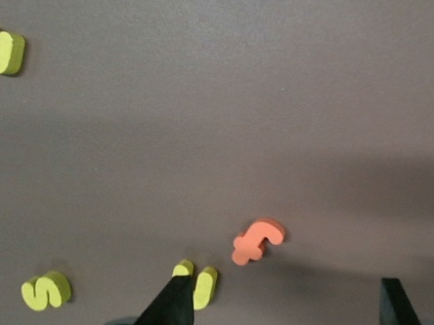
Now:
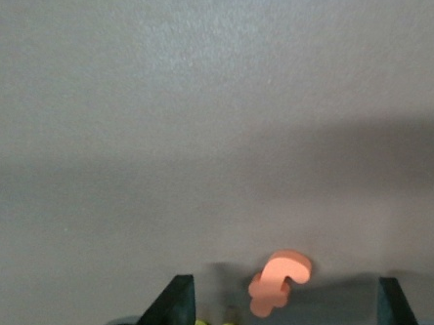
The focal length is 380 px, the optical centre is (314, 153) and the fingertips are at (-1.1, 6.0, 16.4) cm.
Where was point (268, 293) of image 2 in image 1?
[247, 248]
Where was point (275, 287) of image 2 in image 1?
[254, 244]
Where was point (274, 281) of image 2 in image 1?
[254, 239]
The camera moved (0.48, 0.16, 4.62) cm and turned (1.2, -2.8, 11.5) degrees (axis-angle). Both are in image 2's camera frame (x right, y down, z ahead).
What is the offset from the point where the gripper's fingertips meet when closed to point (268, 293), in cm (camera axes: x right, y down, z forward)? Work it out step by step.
In image 1: (247, 248)
Lens distortion: small
Without the rotation = (247, 248) rotated by (-1.2, 2.8, -11.5) degrees = (287, 265)
Disparity in y = 265 - 293 = -28 px
Pixels from centre = 265 - 153 = 112 px
Depth = (focal length * move down - pixels from centre * move ahead) / disparity = (380 * 0.16 - 112 * 4.62) / (-28) = (60.8 - 517.44) / (-28) = -456.64 / (-28) = 16.3 cm
Right of the camera = (x - centre x) * depth / focal length = (268 - 314) * 16.3 / 380 = -2.0 cm
Down from the camera = (y - centre y) * depth / focal length = (293 - 153) * 16.3 / 380 = 6.0 cm
From the fingertips = (right, down, depth) - fingertips = (-2.0, 6.0, 16.3) - (-1.1, 6.0, 16.4) = (-0.9, 0.0, -0.1) cm
Between the fingers? yes
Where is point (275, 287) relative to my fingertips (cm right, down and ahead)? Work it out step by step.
In image 1: (254, 244)
Lens distortion: small
Without the rotation = (254, 244) rotated by (-1.2, 2.8, -11.5) degrees = (293, 260)
Disparity in y = 260 - 287 = -27 px
Pixels from centre = 260 - 153 = 107 px
Depth = (focal length * move down - pixels from centre * move ahead) / disparity = (380 * 0.16 - 107 * 4.62) / (-27) = (60.8 - 494.34) / (-27) = -433.54 / (-27) = 16.1 cm
Right of the camera = (x - centre x) * depth / focal length = (275 - 314) * 16.1 / 380 = -1.7 cm
Down from the camera = (y - centre y) * depth / focal length = (287 - 153) * 16.1 / 380 = 5.7 cm
From the fingertips = (right, down, depth) - fingertips = (-1.7, 5.7, 16.1) - (-1.1, 6.0, 16.4) = (-0.6, -0.3, -0.3) cm
Between the fingers? yes
